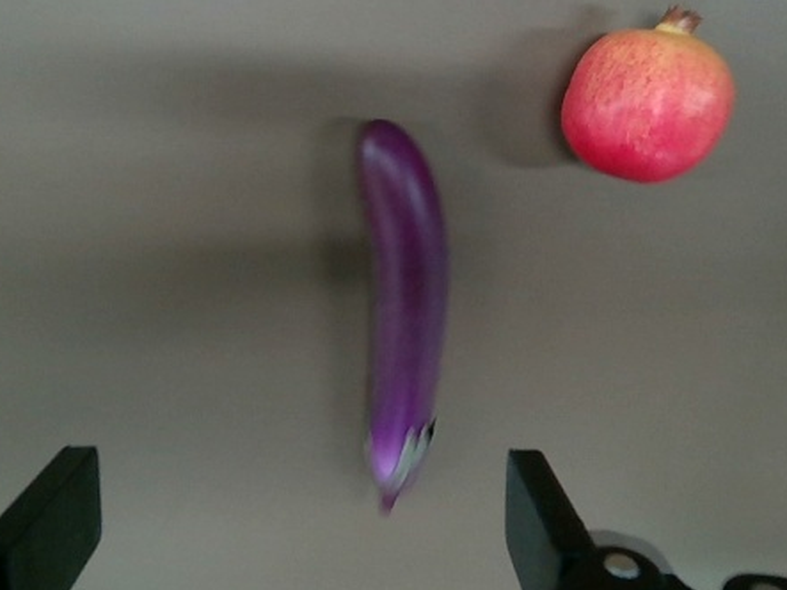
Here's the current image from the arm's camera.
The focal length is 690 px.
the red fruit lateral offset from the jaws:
Right: 0.149 metres
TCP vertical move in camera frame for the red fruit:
Up
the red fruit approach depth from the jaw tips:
0.162 metres
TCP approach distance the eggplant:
0.202 metres
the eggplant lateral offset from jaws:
Right: 0.039 metres
